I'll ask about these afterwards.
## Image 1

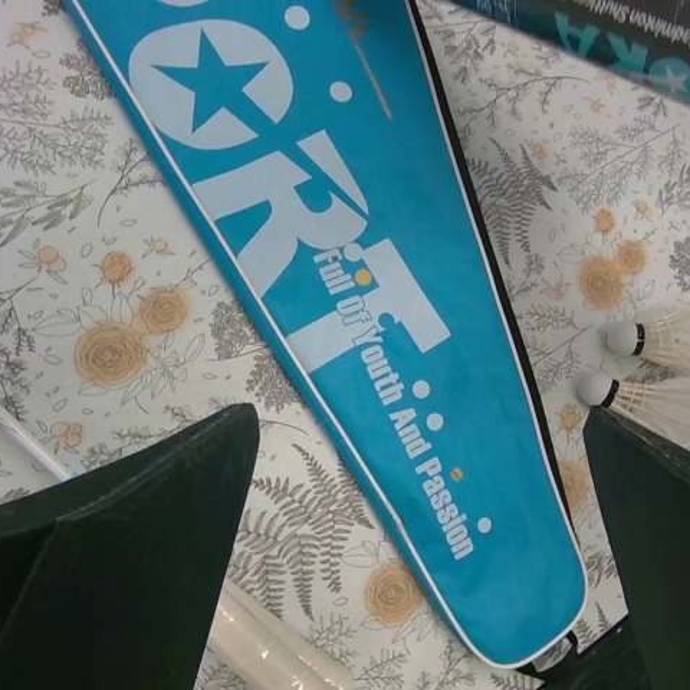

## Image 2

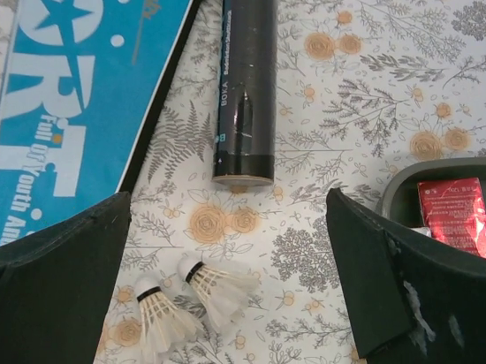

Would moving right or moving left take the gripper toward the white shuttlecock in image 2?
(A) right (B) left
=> (B) left
